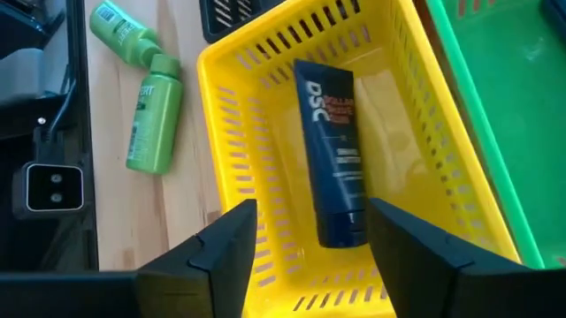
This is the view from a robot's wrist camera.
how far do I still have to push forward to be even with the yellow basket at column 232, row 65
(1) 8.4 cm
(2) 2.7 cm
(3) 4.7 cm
1
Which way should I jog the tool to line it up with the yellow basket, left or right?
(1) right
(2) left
2
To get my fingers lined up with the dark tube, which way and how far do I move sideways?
1.4 cm right
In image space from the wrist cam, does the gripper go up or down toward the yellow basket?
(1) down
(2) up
2
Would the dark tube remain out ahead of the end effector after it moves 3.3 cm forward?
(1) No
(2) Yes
2
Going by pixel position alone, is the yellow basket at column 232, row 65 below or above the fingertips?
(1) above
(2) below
1
